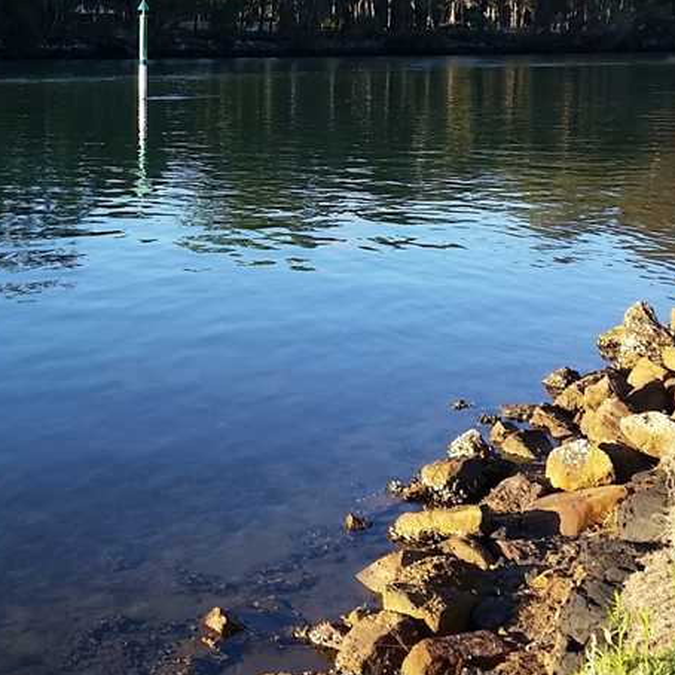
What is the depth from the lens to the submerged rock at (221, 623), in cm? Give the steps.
Edges: (200, 627), (242, 627)
Actual size parallel to the image plane ≈ 32.9 cm
Apparent size = 242 - 200 = 42 px
Focal length ≈ 1210 px
Depth = focal length * actual size / apparent size = 1210 * 32.9 / 42 = 947.8 cm
